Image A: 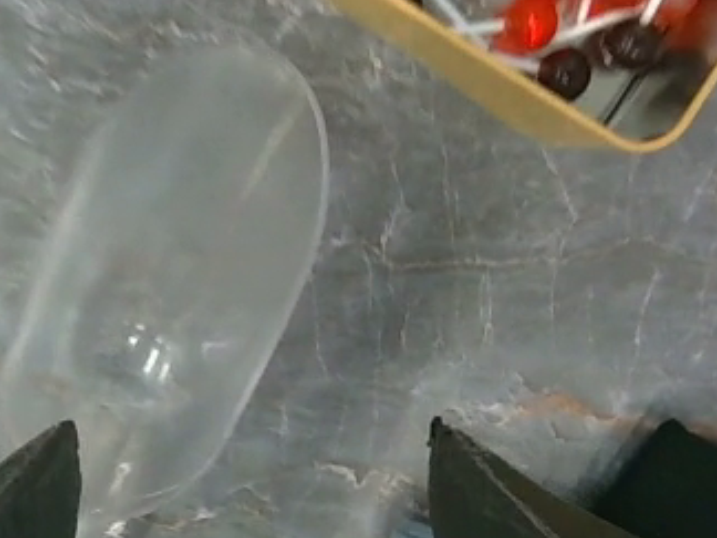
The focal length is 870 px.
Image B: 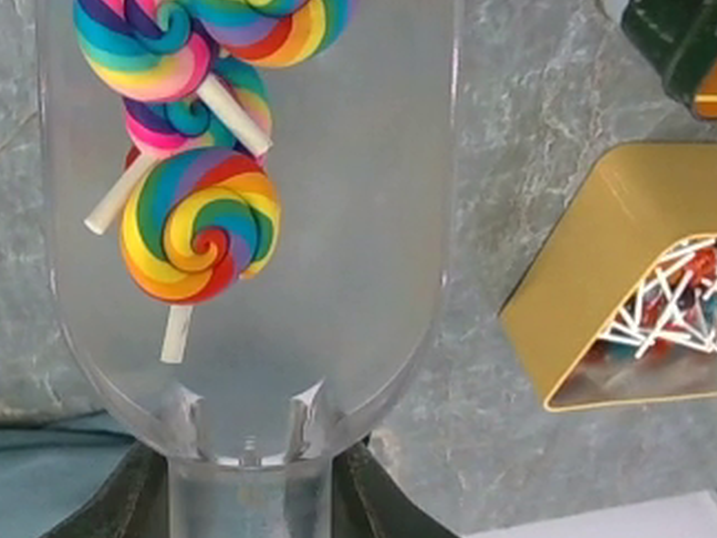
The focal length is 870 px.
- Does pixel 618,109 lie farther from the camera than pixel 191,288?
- Yes.
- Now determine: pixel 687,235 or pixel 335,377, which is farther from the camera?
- Pixel 687,235.
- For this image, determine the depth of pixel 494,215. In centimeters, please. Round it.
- Approx. 36 cm.
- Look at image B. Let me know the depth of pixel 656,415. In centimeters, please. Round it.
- Approx. 57 cm.
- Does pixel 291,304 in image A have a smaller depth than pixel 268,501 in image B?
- No.
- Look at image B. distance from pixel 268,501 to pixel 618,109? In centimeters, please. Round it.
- Approx. 25 cm.
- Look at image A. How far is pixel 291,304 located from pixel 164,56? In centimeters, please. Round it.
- Approx. 8 cm.
